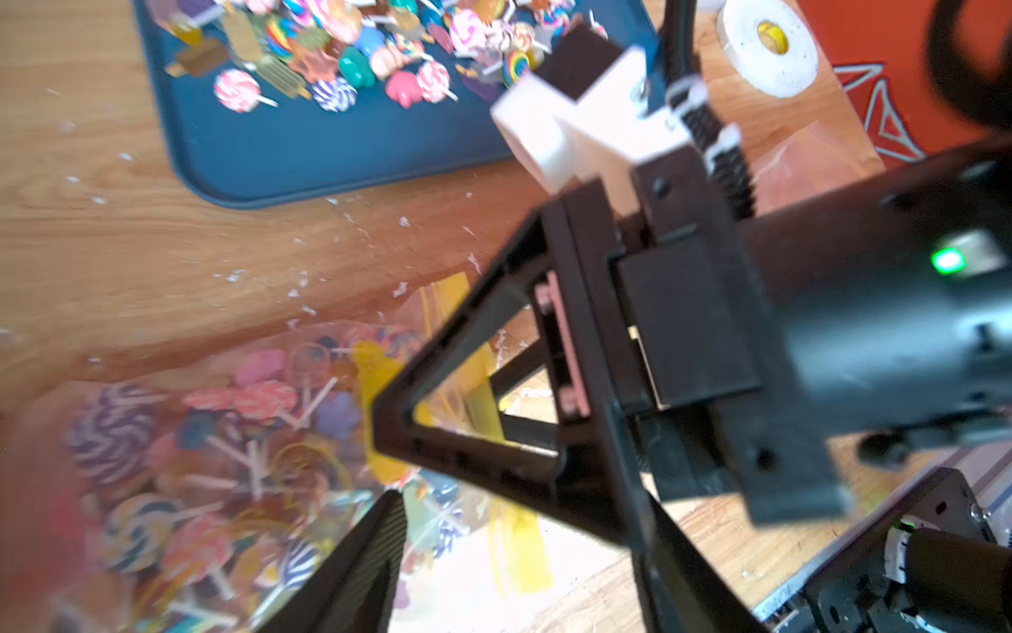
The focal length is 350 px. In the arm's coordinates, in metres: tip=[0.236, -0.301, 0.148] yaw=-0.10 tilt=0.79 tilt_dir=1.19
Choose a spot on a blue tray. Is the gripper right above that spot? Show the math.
Blue tray: at (269, 156)
Spot straight below the gripper: (512, 506)
Gap right in the picture ≈ -0.126 m
Gap up in the picture ≈ 0.169 m
Picture right, in the arm's axes = (cos(yaw), sin(yaw)) = (cos(-0.10), sin(-0.10)) = (0.995, -0.100)
Picture up, in the arm's axes = (-sin(yaw), cos(yaw)) = (0.100, 0.995)
Move = gap right × picture right + gap up × picture up = -0.126 × (0.995, -0.100) + 0.169 × (0.100, 0.995) = (-0.108, 0.181) m
Target = tip + move = (0.236, -0.301) + (-0.108, 0.181) = (0.128, -0.120) m
Length of the move = √((-0.108)² + 0.181²) = 0.211 m
Lined up (within 0.02 m)? 0.211 ≥ 0.02, so no
